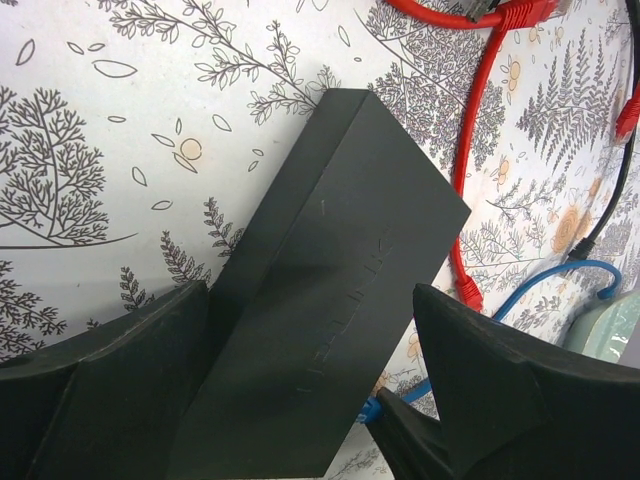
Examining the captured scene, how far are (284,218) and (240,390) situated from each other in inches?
2.61

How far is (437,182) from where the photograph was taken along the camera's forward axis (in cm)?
17.7

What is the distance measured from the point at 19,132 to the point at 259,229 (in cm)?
7.8

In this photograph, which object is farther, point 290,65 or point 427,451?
point 427,451

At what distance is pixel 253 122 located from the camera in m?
0.143

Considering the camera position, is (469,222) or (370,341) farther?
(469,222)

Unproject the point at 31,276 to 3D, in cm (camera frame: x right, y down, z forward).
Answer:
(-8.4, 1.0, 11.7)

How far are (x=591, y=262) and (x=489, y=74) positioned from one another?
0.294 metres

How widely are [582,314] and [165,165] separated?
533mm

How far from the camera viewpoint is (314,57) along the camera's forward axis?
5.90 inches

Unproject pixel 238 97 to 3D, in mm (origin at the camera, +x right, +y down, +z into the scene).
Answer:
(-26, -51, 137)

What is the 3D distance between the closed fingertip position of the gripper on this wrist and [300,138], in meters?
0.060

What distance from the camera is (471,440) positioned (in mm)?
95

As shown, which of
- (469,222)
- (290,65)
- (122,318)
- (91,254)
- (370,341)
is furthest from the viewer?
(469,222)

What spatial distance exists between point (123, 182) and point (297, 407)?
115 millimetres

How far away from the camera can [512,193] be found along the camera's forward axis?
27.8 cm

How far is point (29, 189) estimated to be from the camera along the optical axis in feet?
0.359

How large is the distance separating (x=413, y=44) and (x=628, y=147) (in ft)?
0.979

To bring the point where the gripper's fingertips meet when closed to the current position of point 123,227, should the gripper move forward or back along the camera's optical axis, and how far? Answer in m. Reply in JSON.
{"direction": "back", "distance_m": 0.022}

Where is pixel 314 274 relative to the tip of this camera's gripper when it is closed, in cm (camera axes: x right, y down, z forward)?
(0.2, -0.6, 0.1)

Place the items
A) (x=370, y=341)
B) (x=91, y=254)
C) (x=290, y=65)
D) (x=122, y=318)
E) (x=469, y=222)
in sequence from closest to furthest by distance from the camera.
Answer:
(x=122, y=318)
(x=91, y=254)
(x=290, y=65)
(x=370, y=341)
(x=469, y=222)

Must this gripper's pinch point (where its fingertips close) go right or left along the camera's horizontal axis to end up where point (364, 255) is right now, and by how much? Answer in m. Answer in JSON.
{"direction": "right", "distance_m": 0.023}

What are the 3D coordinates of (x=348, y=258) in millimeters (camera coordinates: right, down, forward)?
(15, 6, 159)

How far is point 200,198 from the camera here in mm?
140

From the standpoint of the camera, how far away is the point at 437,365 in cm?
12.0

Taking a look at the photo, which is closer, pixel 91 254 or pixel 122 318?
pixel 122 318

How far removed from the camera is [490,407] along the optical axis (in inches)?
3.37
